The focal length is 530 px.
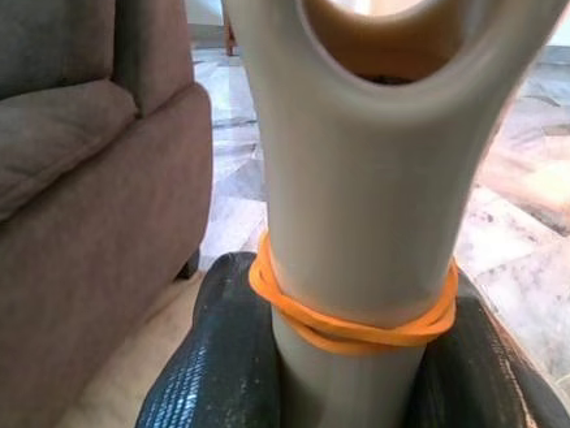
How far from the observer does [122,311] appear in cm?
95.4

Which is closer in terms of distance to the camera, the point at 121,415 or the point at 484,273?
the point at 121,415

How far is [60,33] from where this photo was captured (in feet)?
2.83

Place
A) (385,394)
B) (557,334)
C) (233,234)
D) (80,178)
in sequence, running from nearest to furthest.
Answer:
1. (385,394)
2. (80,178)
3. (557,334)
4. (233,234)

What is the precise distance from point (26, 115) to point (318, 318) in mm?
856

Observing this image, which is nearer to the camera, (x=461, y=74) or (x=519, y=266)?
(x=461, y=74)

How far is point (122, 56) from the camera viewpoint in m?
0.92

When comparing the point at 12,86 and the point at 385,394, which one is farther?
the point at 12,86

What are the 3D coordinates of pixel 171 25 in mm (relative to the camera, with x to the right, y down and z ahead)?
(-204, -337, 978)

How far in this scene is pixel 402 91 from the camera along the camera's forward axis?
0.231 feet

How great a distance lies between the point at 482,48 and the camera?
0.07 m

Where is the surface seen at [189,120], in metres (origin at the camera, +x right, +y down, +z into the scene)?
(-0.185, -0.181, 1.052)

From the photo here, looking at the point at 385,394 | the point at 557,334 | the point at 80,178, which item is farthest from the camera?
the point at 557,334

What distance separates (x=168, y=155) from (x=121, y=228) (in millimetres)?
174

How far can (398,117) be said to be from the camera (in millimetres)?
70

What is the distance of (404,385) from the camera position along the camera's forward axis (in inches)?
2.70

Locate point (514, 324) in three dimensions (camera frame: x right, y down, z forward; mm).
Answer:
(502, 241, 1145)

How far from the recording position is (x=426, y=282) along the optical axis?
0.197 feet

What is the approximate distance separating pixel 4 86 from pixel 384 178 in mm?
941

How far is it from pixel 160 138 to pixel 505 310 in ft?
2.72

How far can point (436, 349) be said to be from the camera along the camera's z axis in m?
0.07
